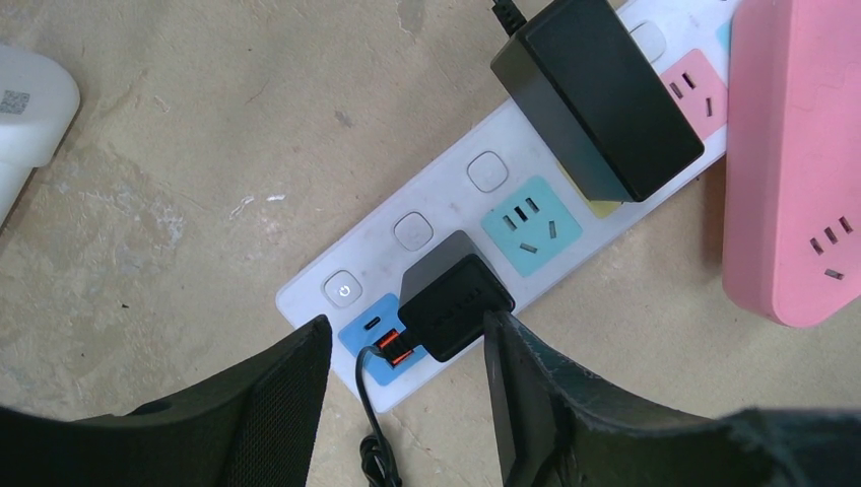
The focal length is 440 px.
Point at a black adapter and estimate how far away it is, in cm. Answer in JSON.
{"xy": [572, 68], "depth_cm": 14.0}
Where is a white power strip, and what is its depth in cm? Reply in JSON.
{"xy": [345, 288], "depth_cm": 19.9}
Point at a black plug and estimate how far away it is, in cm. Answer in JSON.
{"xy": [453, 289], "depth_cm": 14.9}
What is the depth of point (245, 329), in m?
0.235
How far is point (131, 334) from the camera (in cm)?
23.6
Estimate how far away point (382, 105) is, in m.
0.216
